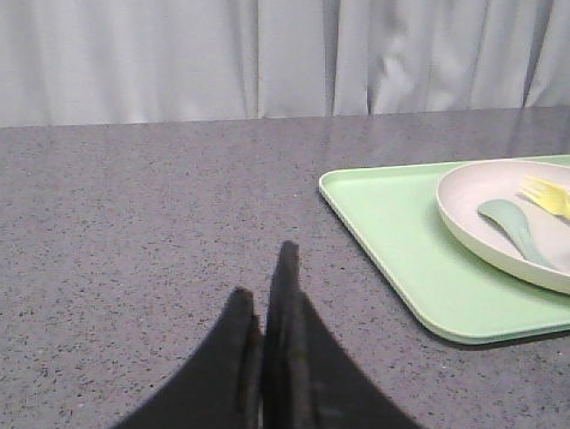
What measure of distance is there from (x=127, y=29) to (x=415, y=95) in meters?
0.41

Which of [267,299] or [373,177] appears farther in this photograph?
[373,177]

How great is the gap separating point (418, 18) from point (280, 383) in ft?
2.56

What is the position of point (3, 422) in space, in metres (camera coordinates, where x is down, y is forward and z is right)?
(0.114, 0.326, -0.155)

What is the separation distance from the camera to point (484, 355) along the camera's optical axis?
40.1 cm

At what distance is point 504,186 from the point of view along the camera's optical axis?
2.006ft

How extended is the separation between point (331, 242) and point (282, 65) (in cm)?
33.9

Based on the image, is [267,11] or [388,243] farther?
[267,11]

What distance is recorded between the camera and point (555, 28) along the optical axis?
865 mm

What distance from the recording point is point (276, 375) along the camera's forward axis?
0.10 m

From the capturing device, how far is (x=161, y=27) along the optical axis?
711mm

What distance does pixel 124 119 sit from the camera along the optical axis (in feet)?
2.47

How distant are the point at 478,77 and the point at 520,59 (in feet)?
0.22

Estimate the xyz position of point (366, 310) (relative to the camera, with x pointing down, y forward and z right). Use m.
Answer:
(0.070, 0.435, 0.060)

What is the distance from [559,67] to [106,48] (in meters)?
0.66

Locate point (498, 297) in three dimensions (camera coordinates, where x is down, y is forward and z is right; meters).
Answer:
(0.063, 0.456, 0.163)

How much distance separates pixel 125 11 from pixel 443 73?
45.2cm

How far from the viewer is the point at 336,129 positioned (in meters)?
0.78

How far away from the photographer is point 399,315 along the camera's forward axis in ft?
1.42

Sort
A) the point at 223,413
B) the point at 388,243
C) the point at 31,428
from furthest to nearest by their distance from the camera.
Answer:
the point at 388,243 → the point at 31,428 → the point at 223,413

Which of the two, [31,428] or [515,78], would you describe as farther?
[515,78]

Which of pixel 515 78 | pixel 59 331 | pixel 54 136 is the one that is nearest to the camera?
pixel 59 331

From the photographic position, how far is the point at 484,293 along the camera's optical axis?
1.504ft
